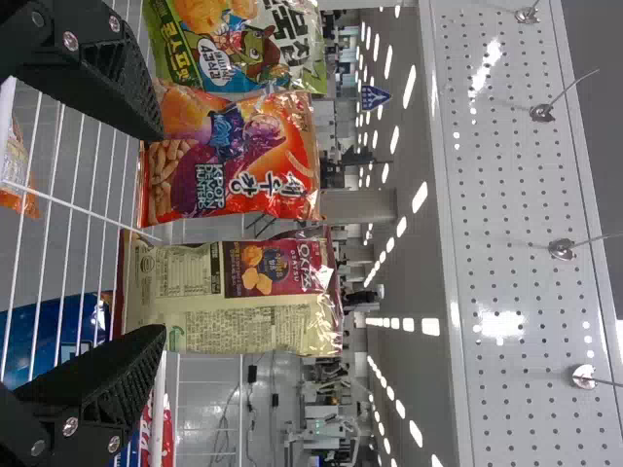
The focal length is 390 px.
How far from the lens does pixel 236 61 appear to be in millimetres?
483

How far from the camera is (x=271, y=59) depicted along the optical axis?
0.492 m

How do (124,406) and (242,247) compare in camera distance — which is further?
(242,247)

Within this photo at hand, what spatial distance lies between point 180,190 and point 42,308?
19.0 cm

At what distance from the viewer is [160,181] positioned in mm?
421

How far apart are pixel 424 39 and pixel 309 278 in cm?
36.0

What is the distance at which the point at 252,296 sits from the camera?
403mm

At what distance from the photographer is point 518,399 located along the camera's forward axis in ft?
1.400

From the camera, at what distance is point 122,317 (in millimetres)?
397

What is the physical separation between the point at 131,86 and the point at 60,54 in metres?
0.030

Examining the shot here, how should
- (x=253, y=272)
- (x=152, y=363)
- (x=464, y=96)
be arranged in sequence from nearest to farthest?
(x=152, y=363)
(x=253, y=272)
(x=464, y=96)

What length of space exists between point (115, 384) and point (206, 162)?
335 mm

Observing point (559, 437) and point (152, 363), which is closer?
point (152, 363)

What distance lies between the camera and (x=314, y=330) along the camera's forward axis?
43.6 cm

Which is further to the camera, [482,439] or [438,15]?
[438,15]

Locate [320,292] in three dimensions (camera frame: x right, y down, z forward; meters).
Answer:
(0.006, 0.071, 0.445)

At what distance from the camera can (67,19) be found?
101 mm

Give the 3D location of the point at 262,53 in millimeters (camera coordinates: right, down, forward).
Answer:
(-68, -228, 490)

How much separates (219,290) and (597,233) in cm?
44.3

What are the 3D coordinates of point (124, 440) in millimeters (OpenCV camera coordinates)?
(-62, 68, 123)

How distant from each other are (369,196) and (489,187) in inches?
254.02

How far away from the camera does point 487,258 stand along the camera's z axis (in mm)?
458

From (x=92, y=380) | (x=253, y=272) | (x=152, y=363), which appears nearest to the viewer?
(x=92, y=380)
